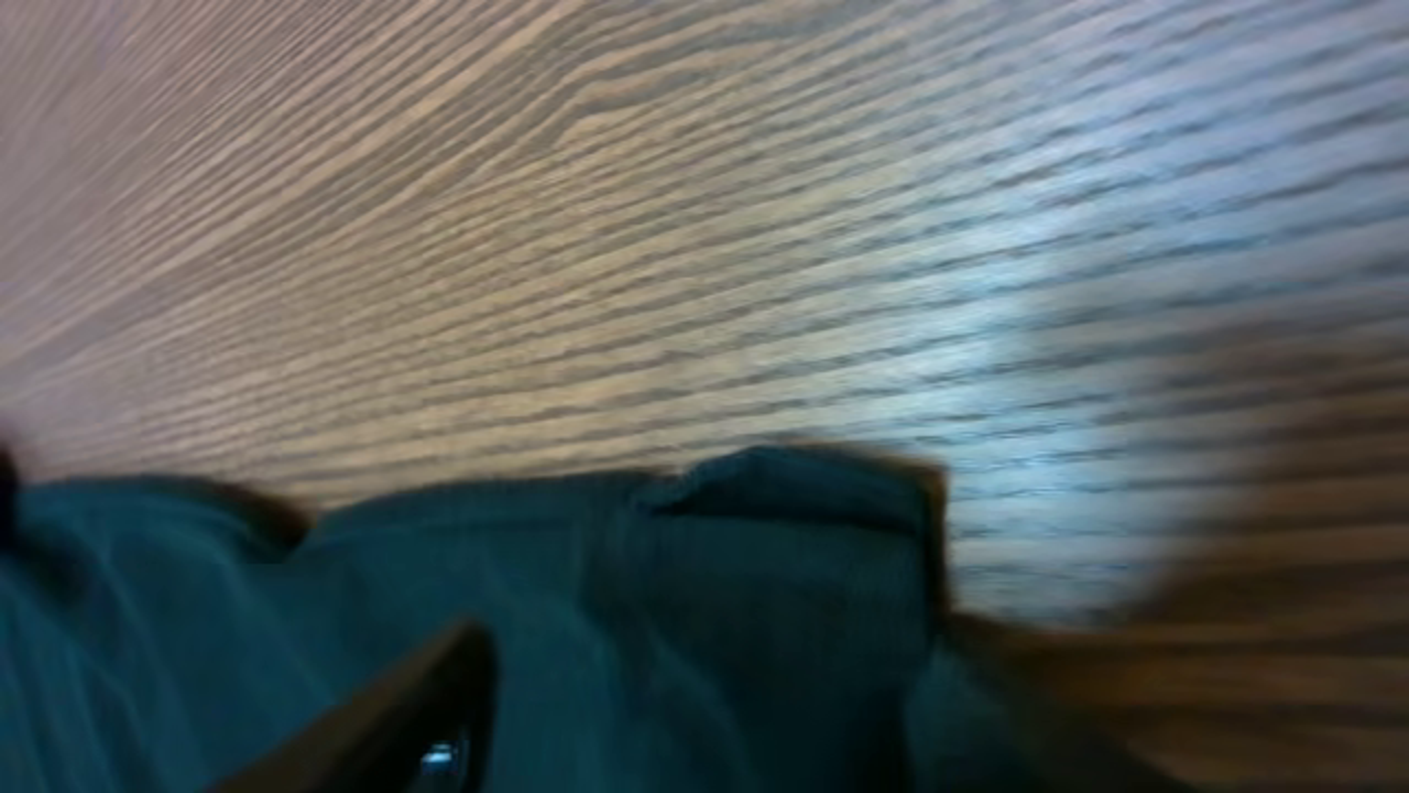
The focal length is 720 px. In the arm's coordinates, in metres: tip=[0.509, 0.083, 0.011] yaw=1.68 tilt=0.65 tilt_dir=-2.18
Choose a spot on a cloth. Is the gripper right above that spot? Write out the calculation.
Cloth: at (701, 604)
Spot straight below the gripper: (753, 619)
Offset right in the image ≈ -0.010 m
Offset up in the image ≈ 0.001 m
Image right, in the arm's axes = (cos(yaw), sin(yaw)) = (cos(1.68), sin(1.68)) = (-0.109, 0.994)
Image up, in the arm's axes = (-sin(yaw), cos(yaw)) = (-0.994, -0.109)
Move = offset right × image right + offset up × image up = -0.010 × (-0.109, 0.994) + 0.001 × (-0.994, -0.109) = (0.000, -0.010) m
Goal = tip + move = (0.509, 0.083) + (0.000, -0.010) = (0.509, 0.073) m
Distance to move = √(0.000² + (-0.010)²) = 0.010 m
Lined up (within 0.02 m)? 0.010 < 0.02, so yes
